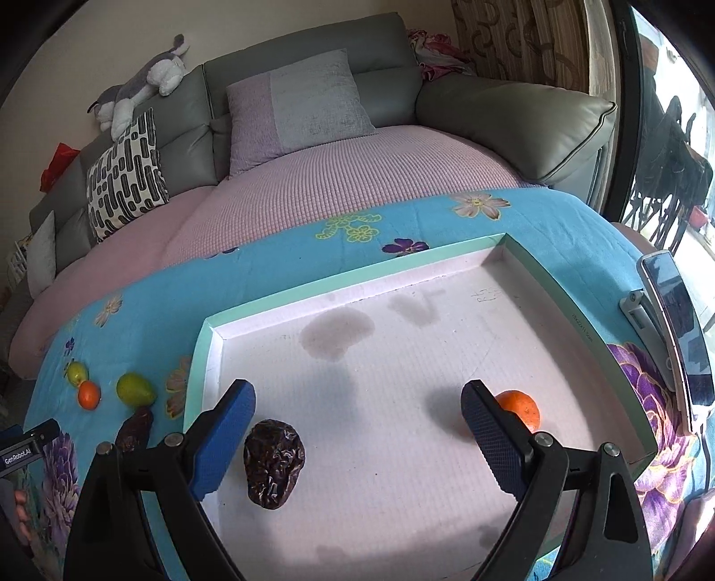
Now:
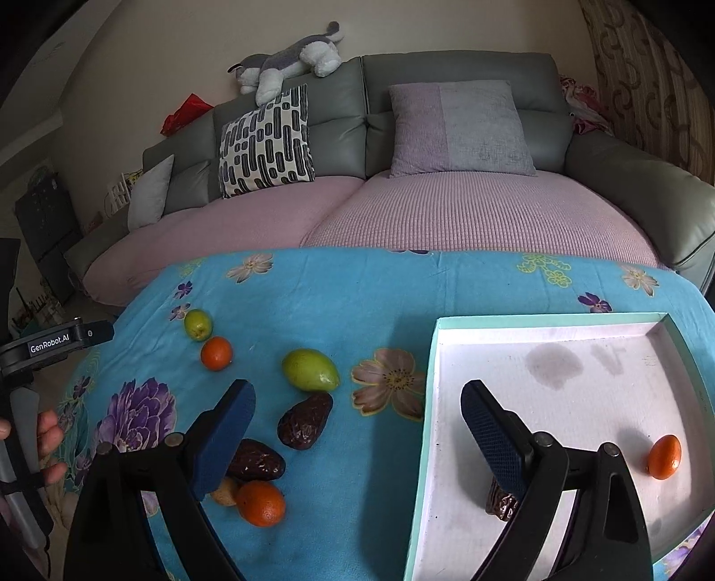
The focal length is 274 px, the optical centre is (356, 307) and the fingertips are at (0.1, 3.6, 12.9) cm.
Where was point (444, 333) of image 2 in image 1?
[219, 330]
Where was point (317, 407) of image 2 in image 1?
[137, 420]
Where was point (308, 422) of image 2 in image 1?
[128, 434]
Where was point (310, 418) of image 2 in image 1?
[130, 430]
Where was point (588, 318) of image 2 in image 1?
[380, 269]
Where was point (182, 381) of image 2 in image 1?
[77, 426]
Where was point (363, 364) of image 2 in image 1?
[173, 375]
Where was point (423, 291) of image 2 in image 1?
[222, 290]
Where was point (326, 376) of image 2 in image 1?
[140, 392]
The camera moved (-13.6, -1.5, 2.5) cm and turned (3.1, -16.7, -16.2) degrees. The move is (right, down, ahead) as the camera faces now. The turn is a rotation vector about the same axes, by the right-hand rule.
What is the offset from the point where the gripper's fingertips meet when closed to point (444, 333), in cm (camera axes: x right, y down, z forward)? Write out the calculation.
Match in image 1: (219, 330)
Lens distortion: too large to triangulate
Depth by eye ≈ 23.2 cm
Right of the camera ≈ 7.8 cm
Down from the camera ≈ 2.3 cm
From the fingertips = (right, down, depth) − fingertips = (7.8, 2.3, 23.2) − (0.1, 3.6, 12.9) = (7.7, -1.3, 10.3) cm
Would the fingertips close on that exact spot? no
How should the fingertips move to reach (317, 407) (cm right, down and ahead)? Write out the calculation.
Match in image 1: (137, 420)
Lens distortion: too large to triangulate
Depth by eye ≈ 20.0 cm
Right of the camera ≈ -3.0 cm
Down from the camera ≈ 7.7 cm
From the fingertips = (right, down, depth) − fingertips = (-3.0, 7.7, 20.0) − (0.1, 3.6, 12.9) = (-3.1, 4.1, 7.1) cm
Would the fingertips close on that exact spot? no
